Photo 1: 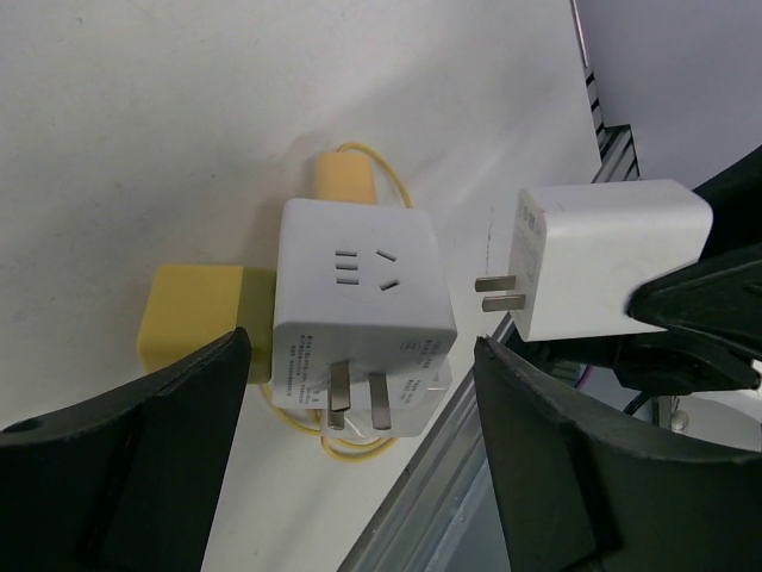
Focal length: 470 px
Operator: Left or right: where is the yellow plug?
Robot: left
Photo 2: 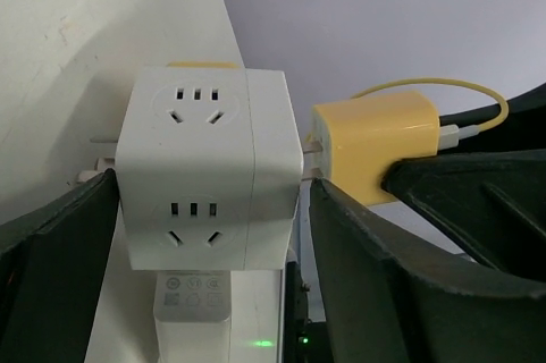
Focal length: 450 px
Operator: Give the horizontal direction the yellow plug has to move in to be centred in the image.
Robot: left
